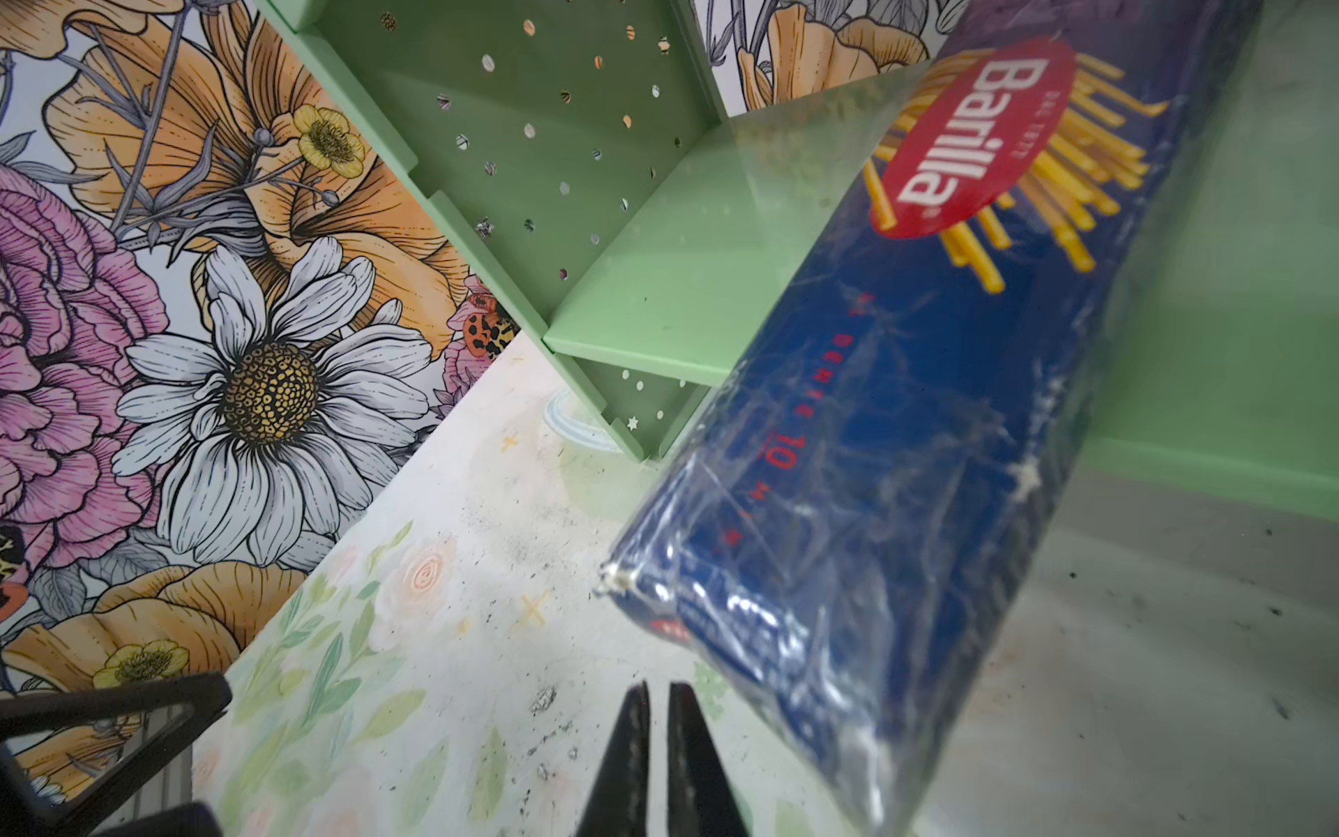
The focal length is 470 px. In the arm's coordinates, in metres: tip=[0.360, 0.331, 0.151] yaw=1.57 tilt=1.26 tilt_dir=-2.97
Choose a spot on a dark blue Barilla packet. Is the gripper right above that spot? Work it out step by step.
Dark blue Barilla packet: pixel (830, 542)
Going straight down, the gripper lands at: (827, 803)
Offset right in the picture ~ 0.042 m
Offset up in the picture ~ 0.015 m
Picture right, in the arm's axes = (cos(yaw), sin(yaw)) = (cos(1.57), sin(1.57)) = (0.001, 1.000)
Picture up, in the arm's axes = (-sin(yaw), cos(yaw)) = (-1.000, 0.001)
Move = offset right * picture right + offset up * picture up = 0.042 * (0.001, 1.000) + 0.015 * (-1.000, 0.001) = (-0.015, 0.042) m
Target = tip + move = (0.360, 0.331) + (-0.015, 0.042) = (0.345, 0.373) m
Distance to move = sqrt((-0.015)**2 + 0.042**2) = 0.045 m
Lined up (within 0.02 m)? 0.045 >= 0.02, so no
